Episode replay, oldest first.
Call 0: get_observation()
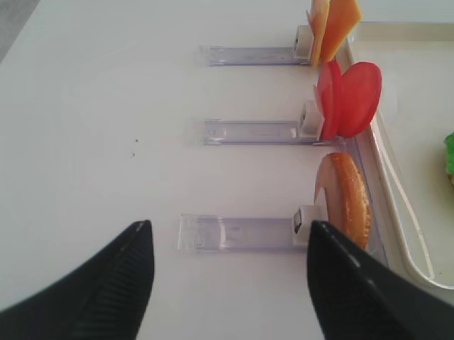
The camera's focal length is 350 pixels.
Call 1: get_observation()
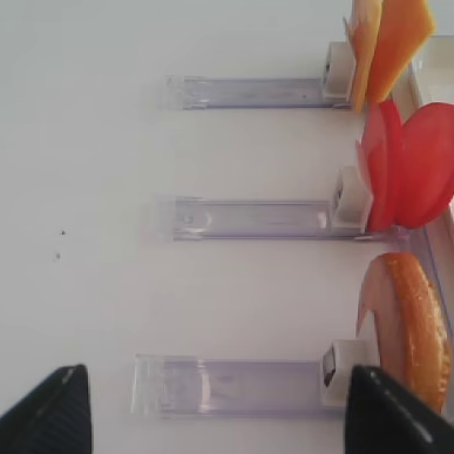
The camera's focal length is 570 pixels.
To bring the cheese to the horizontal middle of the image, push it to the left.
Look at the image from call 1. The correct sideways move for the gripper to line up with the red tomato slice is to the right.
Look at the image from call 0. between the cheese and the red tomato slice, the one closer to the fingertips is the red tomato slice.
